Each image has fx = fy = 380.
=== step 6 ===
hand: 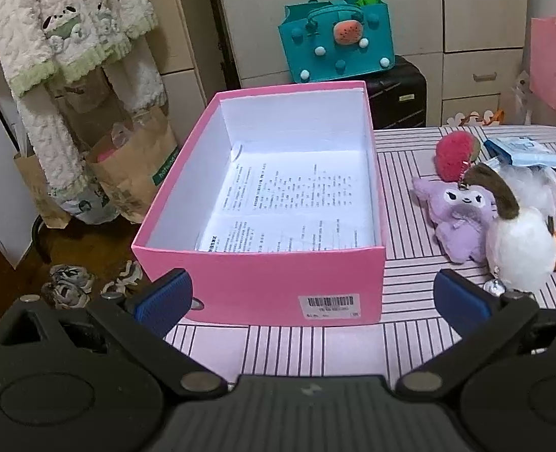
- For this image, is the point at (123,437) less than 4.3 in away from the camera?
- yes
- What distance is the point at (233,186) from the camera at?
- 21 in
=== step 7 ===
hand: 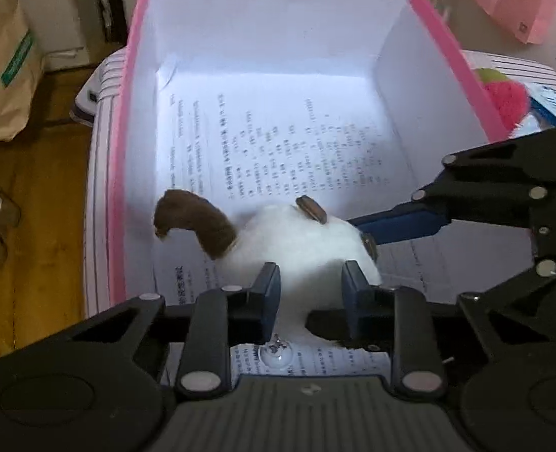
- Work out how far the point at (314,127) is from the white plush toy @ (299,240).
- 6 in
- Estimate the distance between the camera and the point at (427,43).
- 9 in
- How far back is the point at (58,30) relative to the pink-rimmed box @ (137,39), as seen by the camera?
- 29 in
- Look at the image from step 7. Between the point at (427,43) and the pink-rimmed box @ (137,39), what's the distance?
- 8 in
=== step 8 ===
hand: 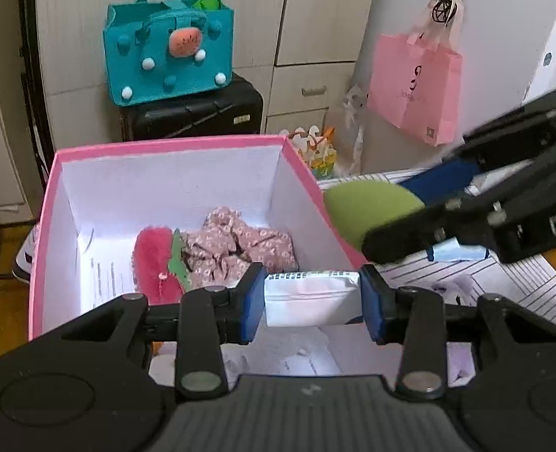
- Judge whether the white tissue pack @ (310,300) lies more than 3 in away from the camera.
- yes
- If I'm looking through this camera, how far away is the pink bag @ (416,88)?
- 39 in
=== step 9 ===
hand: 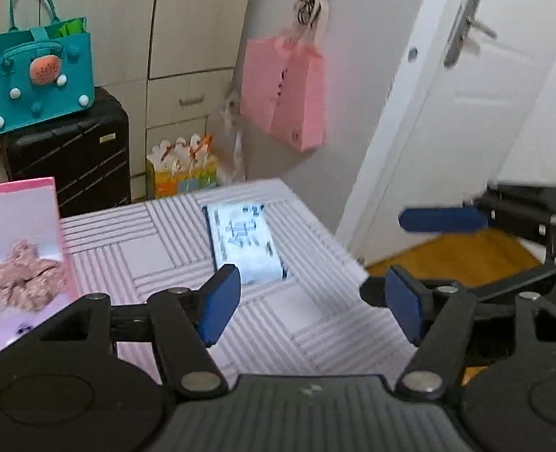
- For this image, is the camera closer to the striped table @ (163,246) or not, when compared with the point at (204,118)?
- yes
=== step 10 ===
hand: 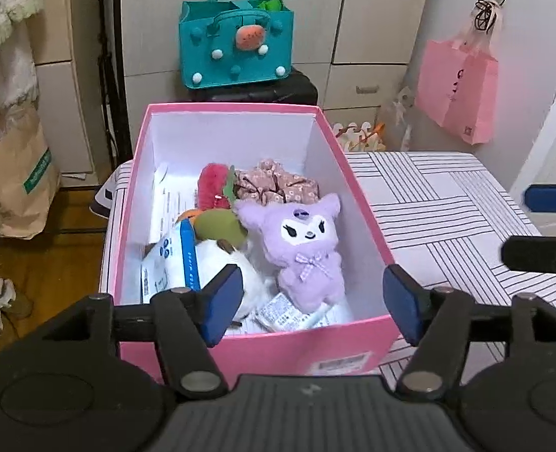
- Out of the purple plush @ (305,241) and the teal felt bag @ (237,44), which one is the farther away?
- the teal felt bag
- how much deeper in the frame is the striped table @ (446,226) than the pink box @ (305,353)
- 9 in
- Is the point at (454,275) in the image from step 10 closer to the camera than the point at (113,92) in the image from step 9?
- yes
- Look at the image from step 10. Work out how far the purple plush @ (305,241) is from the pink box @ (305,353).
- 4 in
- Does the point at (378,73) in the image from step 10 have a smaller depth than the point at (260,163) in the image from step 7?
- no
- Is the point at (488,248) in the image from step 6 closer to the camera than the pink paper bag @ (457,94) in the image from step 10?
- yes
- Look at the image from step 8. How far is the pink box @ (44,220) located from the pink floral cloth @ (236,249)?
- 7 in
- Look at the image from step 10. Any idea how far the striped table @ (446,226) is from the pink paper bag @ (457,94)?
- 29 in
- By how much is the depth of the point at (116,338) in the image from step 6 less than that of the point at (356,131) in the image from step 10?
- 54 in
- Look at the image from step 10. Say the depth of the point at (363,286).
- 13 in
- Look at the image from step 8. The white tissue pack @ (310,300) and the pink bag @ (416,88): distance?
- 39 in
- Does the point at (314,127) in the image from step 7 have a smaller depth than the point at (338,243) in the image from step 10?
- yes
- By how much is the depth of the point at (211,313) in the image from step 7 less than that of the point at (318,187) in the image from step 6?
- 15 in
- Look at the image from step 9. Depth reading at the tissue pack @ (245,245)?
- 18 in
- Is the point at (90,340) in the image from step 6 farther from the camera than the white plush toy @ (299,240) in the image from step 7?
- no
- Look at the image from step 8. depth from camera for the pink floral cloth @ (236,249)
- 13 in
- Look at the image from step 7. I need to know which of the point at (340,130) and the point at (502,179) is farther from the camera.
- the point at (340,130)
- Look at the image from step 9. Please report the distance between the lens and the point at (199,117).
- 54 in
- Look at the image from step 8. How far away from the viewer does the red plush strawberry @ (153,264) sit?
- 11 in
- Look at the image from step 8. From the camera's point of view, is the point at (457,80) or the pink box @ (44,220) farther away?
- the point at (457,80)
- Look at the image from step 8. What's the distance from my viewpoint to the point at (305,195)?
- 12 in
